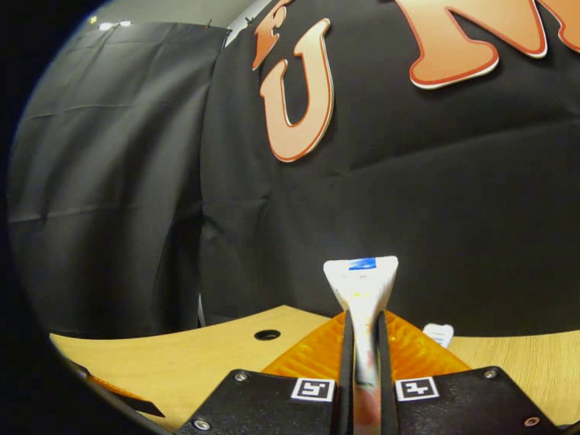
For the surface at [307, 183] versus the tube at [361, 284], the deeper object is the surface at [307, 183].
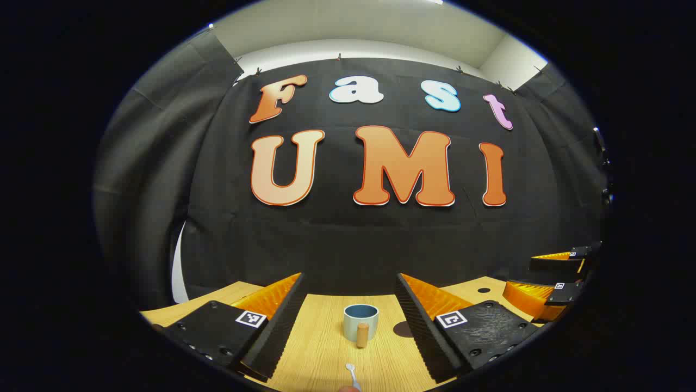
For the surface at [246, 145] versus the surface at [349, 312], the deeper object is the surface at [246, 145].
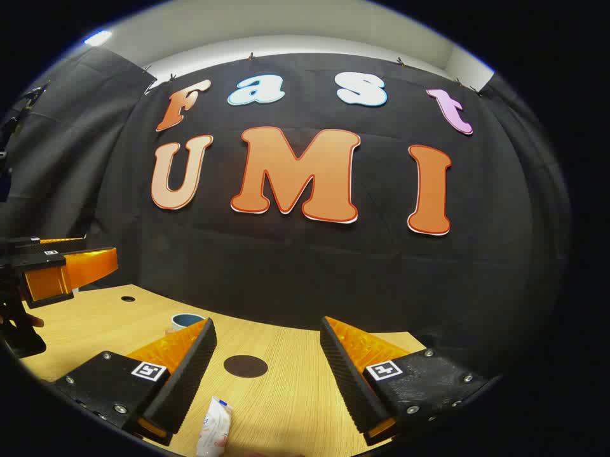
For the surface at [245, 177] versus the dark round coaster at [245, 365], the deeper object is the surface at [245, 177].
